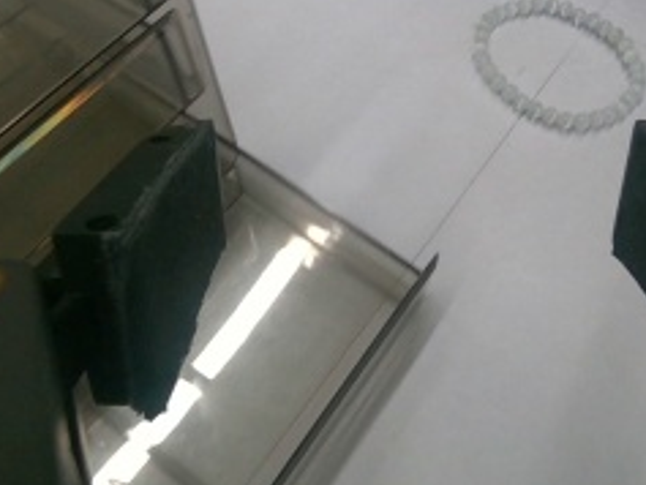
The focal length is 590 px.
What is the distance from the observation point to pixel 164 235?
86 millimetres

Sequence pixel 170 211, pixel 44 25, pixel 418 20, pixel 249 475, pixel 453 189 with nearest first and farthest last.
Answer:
1. pixel 170 211
2. pixel 44 25
3. pixel 249 475
4. pixel 453 189
5. pixel 418 20

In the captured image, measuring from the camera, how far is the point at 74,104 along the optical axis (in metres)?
0.133

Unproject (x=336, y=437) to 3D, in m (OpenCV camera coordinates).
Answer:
(0.004, 0.053, 0.163)

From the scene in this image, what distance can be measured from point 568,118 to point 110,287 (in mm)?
174

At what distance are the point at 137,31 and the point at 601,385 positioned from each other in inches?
6.02

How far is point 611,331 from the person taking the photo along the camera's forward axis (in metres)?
0.171

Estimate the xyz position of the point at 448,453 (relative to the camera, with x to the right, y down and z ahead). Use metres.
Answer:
(0.034, 0.057, 0.159)

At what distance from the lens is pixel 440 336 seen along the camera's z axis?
6.80 inches

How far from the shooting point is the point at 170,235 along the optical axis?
0.088 metres

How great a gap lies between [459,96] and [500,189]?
0.040 m

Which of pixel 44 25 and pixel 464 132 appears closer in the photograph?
pixel 44 25

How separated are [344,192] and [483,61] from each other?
75mm

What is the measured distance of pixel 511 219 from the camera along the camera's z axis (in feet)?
0.616

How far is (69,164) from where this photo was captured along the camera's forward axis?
0.142 meters

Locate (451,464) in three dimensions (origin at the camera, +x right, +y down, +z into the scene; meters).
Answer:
(0.035, 0.059, 0.158)

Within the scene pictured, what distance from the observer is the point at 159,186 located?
0.086 m

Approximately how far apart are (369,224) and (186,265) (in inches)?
4.00

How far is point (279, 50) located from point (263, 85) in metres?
0.018

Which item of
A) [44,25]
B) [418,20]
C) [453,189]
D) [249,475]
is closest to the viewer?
[44,25]

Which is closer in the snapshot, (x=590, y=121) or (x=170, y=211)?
(x=170, y=211)

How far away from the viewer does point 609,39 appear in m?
0.217

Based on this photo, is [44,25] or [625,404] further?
[625,404]
